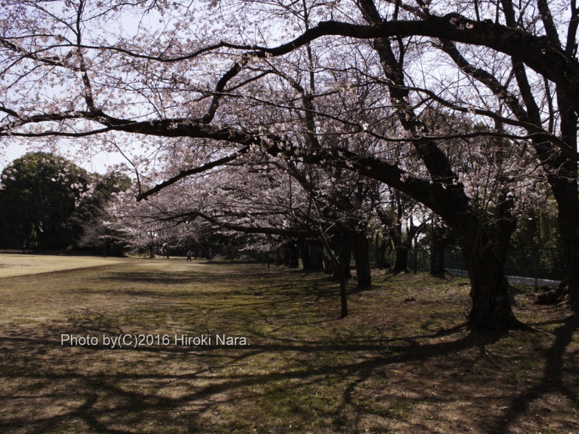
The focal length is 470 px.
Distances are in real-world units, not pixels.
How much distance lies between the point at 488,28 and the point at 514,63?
4.18m

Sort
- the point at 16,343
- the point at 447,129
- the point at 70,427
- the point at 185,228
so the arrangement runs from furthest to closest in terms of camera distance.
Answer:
the point at 185,228 → the point at 447,129 → the point at 16,343 → the point at 70,427

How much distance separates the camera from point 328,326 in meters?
8.63

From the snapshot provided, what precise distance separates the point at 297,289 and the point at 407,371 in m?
11.2

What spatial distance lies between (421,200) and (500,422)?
4.54 meters

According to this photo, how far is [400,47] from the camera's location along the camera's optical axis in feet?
27.3

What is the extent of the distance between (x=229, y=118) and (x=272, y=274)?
735 inches

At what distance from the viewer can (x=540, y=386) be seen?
4874mm

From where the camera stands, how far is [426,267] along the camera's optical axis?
80.1 feet

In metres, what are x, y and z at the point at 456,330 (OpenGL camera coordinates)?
(2.74, -1.87, -7.73)

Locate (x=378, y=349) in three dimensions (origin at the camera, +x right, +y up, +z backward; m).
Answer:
(1.27, -1.89, -6.70)

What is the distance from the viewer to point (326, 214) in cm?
1590

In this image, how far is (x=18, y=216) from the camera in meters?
50.4

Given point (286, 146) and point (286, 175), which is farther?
point (286, 175)

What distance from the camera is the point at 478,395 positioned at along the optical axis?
4652mm

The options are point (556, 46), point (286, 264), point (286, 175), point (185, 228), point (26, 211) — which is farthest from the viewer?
point (26, 211)

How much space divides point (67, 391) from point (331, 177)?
35.6ft

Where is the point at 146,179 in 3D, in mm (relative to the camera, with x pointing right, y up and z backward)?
(-3084, 809, -10155)

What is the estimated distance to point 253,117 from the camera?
8.44 meters

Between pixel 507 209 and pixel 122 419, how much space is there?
1056 cm

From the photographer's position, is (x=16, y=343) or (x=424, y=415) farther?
(x=16, y=343)

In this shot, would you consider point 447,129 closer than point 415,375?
No

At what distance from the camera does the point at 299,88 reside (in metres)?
8.42
